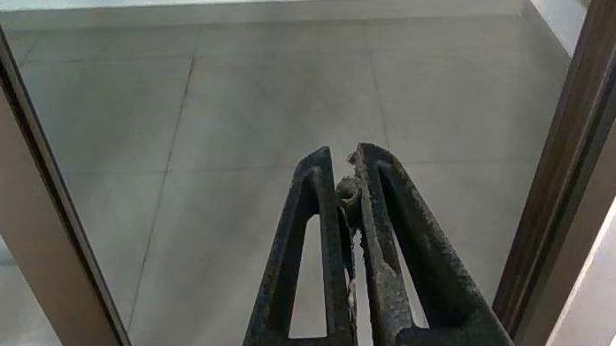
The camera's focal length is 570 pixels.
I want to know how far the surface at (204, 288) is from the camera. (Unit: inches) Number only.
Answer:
44
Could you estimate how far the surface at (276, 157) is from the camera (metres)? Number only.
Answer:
1.40
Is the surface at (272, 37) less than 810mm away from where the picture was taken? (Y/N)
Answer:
N
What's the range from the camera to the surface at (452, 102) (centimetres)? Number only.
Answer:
155
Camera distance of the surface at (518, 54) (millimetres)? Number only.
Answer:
1694
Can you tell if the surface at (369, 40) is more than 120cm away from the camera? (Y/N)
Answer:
Y
